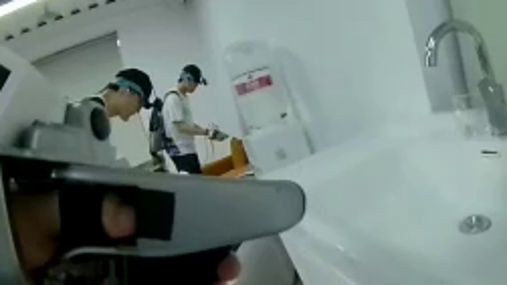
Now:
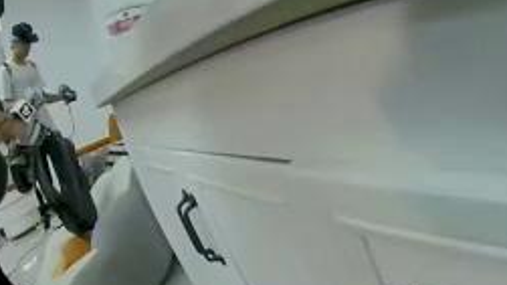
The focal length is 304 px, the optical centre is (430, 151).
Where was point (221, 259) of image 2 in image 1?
out of view
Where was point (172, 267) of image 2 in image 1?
out of view
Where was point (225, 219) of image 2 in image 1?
out of view
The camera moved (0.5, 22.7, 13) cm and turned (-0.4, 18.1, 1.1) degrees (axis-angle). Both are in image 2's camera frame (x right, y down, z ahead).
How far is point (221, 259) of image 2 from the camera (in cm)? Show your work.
Same point in image 1: out of view, so can't triangulate
Estimated depth ~ 39.5 cm
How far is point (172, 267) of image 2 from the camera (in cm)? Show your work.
Same point in image 1: out of view, so can't triangulate
Estimated depth ~ 110.1 cm
